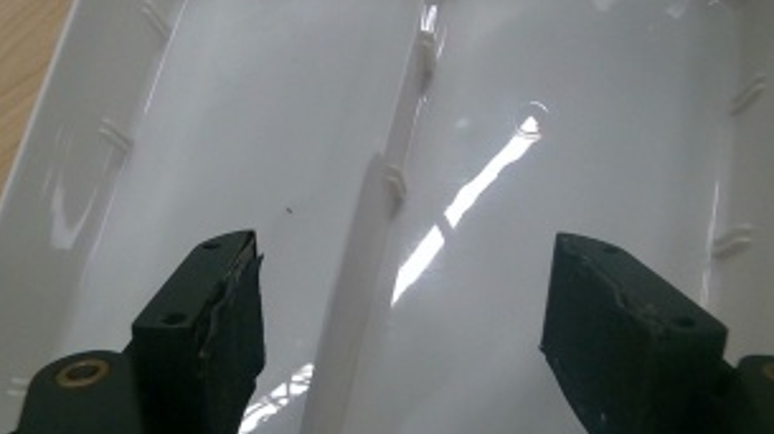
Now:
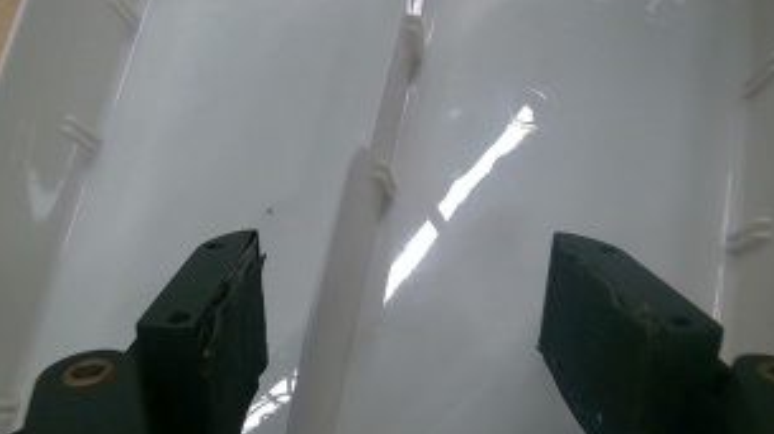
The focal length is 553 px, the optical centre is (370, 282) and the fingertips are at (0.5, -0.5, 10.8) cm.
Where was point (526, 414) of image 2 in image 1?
[527, 414]
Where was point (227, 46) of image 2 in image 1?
[252, 56]
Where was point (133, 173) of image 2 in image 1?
[162, 174]
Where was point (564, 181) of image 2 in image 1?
[565, 188]
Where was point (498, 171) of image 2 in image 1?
[504, 178]
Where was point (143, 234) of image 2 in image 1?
[169, 232]
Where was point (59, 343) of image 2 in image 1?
[89, 334]
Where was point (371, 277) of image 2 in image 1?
[381, 278]
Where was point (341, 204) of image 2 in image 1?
[355, 206]
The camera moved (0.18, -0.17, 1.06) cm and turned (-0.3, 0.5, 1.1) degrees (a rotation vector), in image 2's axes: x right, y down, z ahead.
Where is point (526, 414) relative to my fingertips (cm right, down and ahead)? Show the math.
In image 1: (527, 414)
Lens distortion: small
With the camera's turn undone = (527, 414) rotated by (0.3, -0.5, -1.1) degrees = (524, 408)
Shift in y = 408 - 414 = -6 px, too small to triangulate
Estimated depth ~ 12.3 cm
Right of the camera = (x - centre x) * depth / focal length = (526 - 370) * 12.3 / 553 = 3.5 cm
Down from the camera = (y - centre y) * depth / focal length = (414 - 282) * 12.3 / 553 = 2.9 cm
From the fingertips = (right, down, depth) - fingertips = (3.5, 2.9, 12.3) - (0.5, -0.5, 10.8) = (3.0, 3.4, 1.5) cm
Would closing now pinch that exact spot? no
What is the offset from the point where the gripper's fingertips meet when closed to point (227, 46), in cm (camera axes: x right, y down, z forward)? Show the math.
In image 1: (252, 56)
Lens distortion: small, but there's too little parallax to triangulate reliably
Estimated depth ~ 15.2 cm
Right of the camera = (x - centre x) * depth / focal length = (227 - 370) * 15.2 / 553 = -3.9 cm
Down from the camera = (y - centre y) * depth / focal length = (46 - 282) * 15.2 / 553 = -6.5 cm
From the fingertips = (right, down, depth) - fingertips = (-3.9, -6.5, 15.2) - (0.5, -0.5, 10.8) = (-4.4, -6.0, 4.4) cm
Would closing now pinch that exact spot? no
